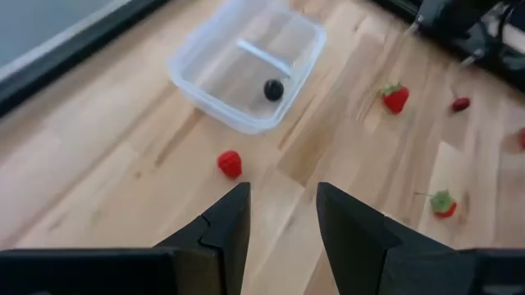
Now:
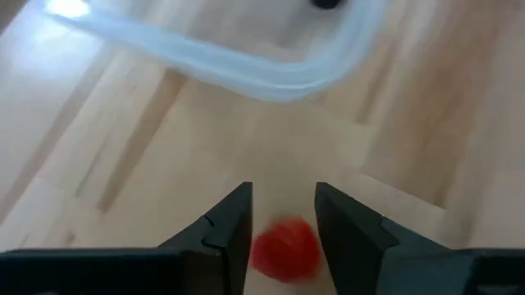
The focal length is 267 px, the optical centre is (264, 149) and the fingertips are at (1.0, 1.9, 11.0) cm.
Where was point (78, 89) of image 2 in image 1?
[149, 106]
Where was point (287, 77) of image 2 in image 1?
[251, 124]
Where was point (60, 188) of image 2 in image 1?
[135, 150]
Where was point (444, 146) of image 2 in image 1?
[310, 163]
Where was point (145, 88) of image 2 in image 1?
[183, 115]
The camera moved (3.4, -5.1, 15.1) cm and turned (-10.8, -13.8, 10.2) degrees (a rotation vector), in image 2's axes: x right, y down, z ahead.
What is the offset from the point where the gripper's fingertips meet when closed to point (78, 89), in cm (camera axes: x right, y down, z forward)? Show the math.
In image 1: (149, 106)
Lens distortion: small
Without the rotation = (149, 106) rotated by (10.8, 13.8, -10.2) degrees = (206, 73)
Parallax in x = 206 - 78 = 128 px
Pixels from centre = 206 - 264 = -58 px
Depth = (focal length * move right - pixels from centre * move ahead) / parallax = (267 * 3.4 - (-58) * 15.1) / 128 = (907.8 - (-875.8)) / 128 = 1783.6 / 128 = 13.9 cm
Right of the camera = (x - centre x) * depth / focal length = (78 - 264) * 13.9 / 267 = -9.7 cm
Down from the camera = (y - centre y) * depth / focal length = (89 - 149) * 13.9 / 267 = -3.1 cm
From the fingertips = (right, down, depth) - fingertips = (-9.7, -3.1, 13.9) - (1.0, 1.9, 11.0) = (-10.7, -5.0, 2.9) cm
Would the fingertips close on that exact spot? no
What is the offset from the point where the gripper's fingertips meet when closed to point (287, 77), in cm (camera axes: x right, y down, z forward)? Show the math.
In image 1: (251, 124)
Lens distortion: small
Without the rotation = (251, 124) rotated by (10.8, 13.8, -10.2) degrees = (307, 68)
Parallax in x = 307 - 287 = 20 px
Pixels from centre = 307 - 264 = 43 px
Depth = (focal length * move right - pixels from centre * move ahead) / parallax = (267 * 3.4 - 43 * 15.1) / 20 = (907.8 - 649.3) / 20 = 258.5 / 20 = 12.9 cm
Right of the camera = (x - centre x) * depth / focal length = (287 - 264) * 12.9 / 267 = 1.1 cm
Down from the camera = (y - centre y) * depth / focal length = (77 - 149) * 12.9 / 267 = -3.5 cm
From the fingertips = (right, down, depth) - fingertips = (1.1, -3.5, 12.9) - (1.0, 1.9, 11.0) = (0.1, -5.4, 1.9) cm
Would the fingertips close on that exact spot? no
